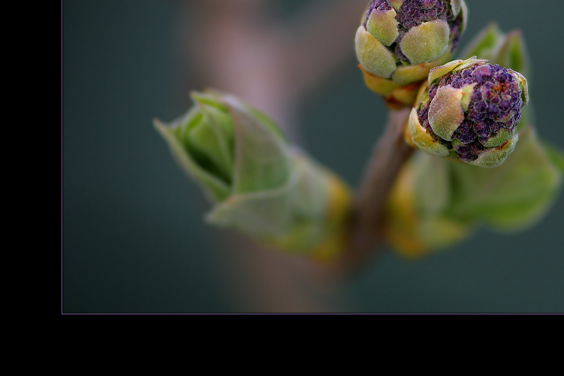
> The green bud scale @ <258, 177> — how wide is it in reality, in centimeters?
About 1.1 cm
